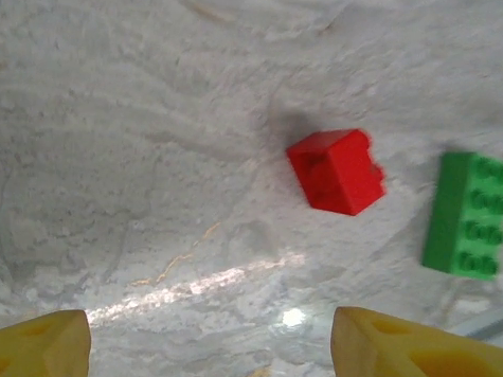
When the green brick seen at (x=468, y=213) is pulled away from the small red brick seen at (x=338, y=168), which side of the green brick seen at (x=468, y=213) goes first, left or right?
right
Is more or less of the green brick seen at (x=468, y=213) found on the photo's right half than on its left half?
more
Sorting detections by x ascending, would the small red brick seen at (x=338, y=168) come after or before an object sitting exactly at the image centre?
after
